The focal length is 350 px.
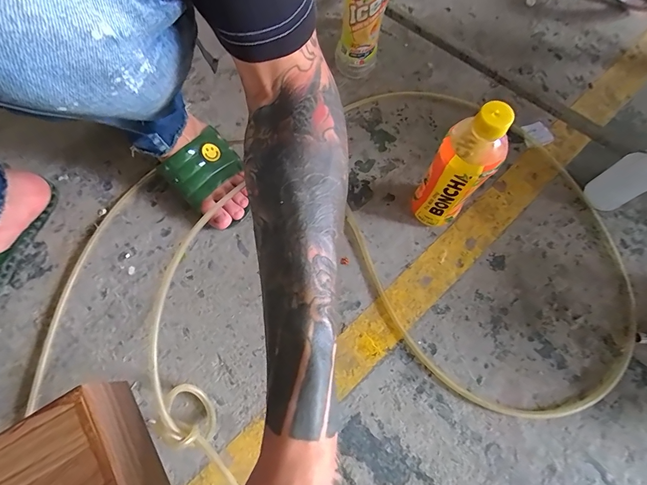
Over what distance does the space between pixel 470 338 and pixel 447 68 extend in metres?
0.425

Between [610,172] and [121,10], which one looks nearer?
[121,10]

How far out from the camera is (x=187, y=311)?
18.33 inches

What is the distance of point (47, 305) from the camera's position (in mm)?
473

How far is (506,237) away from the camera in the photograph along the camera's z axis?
1.596 ft

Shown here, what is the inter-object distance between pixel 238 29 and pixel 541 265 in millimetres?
466

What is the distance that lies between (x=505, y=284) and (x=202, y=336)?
40.4 cm

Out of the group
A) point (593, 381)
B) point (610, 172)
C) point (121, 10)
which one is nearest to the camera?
point (121, 10)

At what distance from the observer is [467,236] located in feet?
1.606

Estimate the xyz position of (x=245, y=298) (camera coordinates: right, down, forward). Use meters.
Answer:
(-0.105, 0.075, 0.469)

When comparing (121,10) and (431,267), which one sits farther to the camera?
(431,267)

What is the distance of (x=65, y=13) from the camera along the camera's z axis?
0.454 feet

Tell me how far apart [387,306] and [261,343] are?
17.1cm

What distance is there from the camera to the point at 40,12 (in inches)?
5.24

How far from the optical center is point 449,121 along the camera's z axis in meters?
0.535

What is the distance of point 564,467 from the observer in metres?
0.398

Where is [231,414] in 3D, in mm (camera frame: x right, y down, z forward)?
(-112, 209, 425)

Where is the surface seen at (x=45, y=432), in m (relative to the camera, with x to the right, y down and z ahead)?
(-0.158, 0.108, 0.199)

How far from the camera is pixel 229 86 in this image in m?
0.576

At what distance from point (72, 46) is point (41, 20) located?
1.4 centimetres

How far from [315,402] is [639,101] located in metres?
0.677

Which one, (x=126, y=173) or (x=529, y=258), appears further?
(x=126, y=173)

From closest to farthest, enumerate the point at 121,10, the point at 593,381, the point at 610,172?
the point at 121,10 < the point at 593,381 < the point at 610,172
